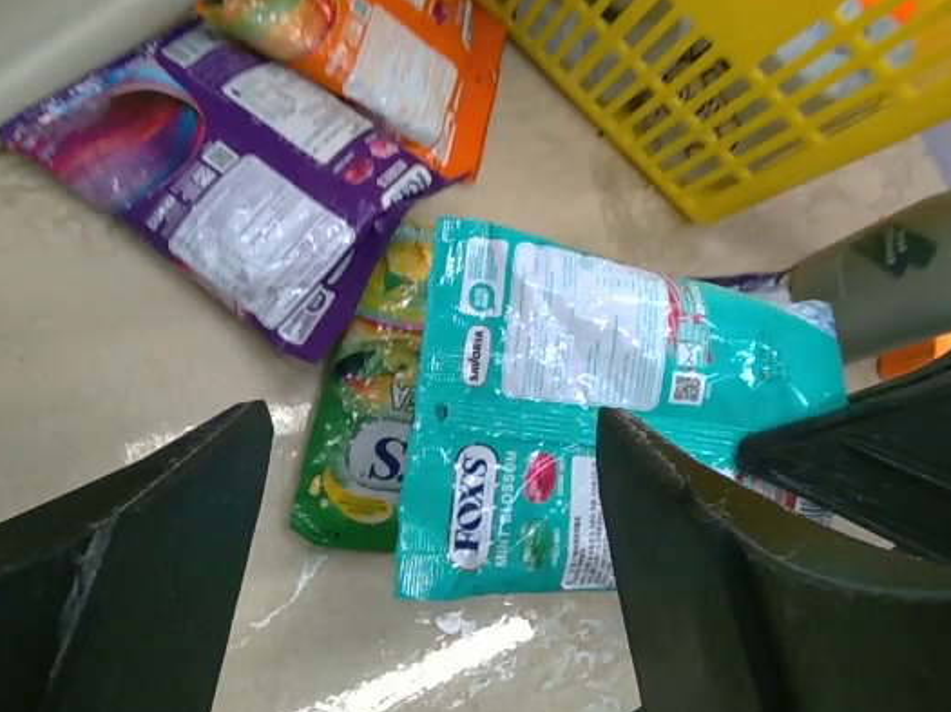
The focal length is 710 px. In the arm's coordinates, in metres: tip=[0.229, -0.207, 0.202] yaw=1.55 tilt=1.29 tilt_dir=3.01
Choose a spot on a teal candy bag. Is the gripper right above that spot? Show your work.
Teal candy bag: pixel (544, 332)
Where the gripper would land: (289, 523)
Offset right in the image ≈ 0.066 m
Offset up in the image ≈ 0.056 m
Image right, in the arm's axes = (cos(yaw), sin(yaw)) = (cos(1.55), sin(1.55)) = (0.021, 1.000)
Image up, in the arm's axes = (-sin(yaw), cos(yaw)) = (-1.000, 0.021)
Move = offset right × image right + offset up × image up = 0.066 × (0.021, 1.000) + 0.056 × (-1.000, 0.021) = (-0.055, 0.067) m
Goal = tip + move = (0.229, -0.207) + (-0.055, 0.067) = (0.174, -0.140) m
Length of the move = √((-0.055)² + 0.067²) = 0.087 m
Lined up (within 0.02 m)? 0.087 ≥ 0.02, so no
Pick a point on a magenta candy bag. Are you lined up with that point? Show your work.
Magenta candy bag: pixel (243, 169)
Where the gripper would land: (289, 523)
Offset right in the image ≈ -0.041 m
Offset up in the image ≈ 0.147 m
Image right, in the arm's axes = (cos(yaw), sin(yaw)) = (cos(1.55), sin(1.55)) = (0.021, 1.000)
Image up, in the arm's axes = (-sin(yaw), cos(yaw)) = (-1.000, 0.021)
Move = offset right × image right + offset up × image up = -0.041 × (0.021, 1.000) + 0.147 × (-1.000, 0.021) = (-0.148, -0.038) m
Goal = tip + move = (0.229, -0.207) + (-0.148, -0.038) = (0.081, -0.245) m
Length of the move = √((-0.148)² + (-0.038)²) = 0.153 m
Lined up (within 0.02 m)? 0.153 ≥ 0.02, so no
